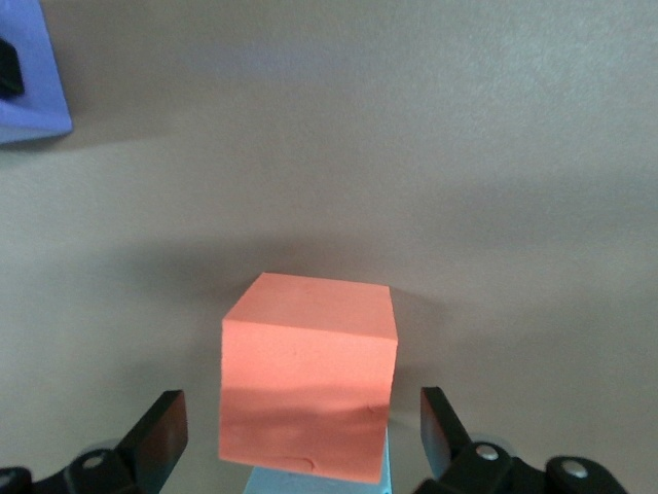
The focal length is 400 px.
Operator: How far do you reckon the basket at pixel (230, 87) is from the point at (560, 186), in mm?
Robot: not found
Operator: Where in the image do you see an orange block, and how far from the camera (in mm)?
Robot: (309, 376), 129 mm
